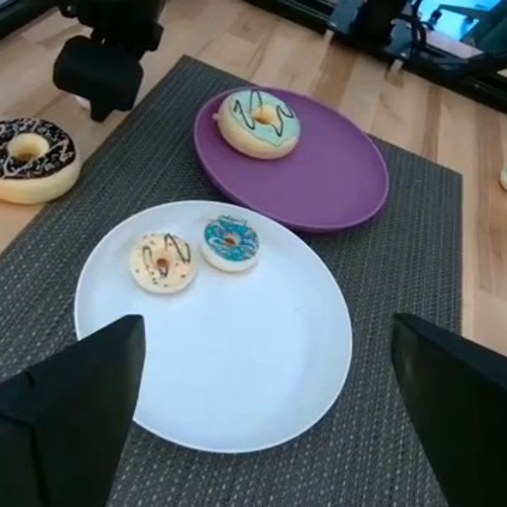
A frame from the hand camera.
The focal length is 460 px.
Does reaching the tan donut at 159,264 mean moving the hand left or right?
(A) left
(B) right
A
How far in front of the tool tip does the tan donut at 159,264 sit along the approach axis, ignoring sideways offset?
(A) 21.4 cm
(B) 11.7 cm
A
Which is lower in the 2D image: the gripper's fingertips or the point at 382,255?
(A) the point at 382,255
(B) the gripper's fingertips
B
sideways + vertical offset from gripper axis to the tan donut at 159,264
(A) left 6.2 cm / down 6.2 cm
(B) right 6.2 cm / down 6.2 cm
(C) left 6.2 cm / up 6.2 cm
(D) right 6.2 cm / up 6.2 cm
A
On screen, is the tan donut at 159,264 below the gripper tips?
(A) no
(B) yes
A
